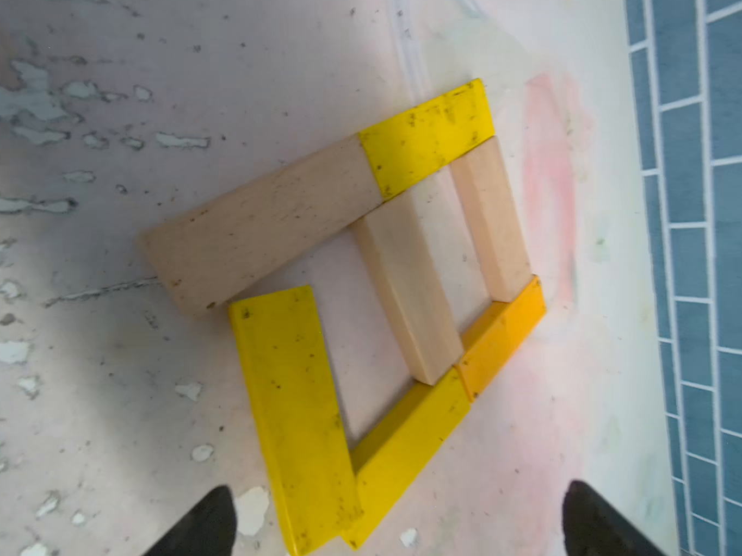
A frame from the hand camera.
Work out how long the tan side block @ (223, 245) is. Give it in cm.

8.8

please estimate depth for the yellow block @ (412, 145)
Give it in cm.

17.4

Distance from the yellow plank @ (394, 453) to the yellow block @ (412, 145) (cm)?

13.8

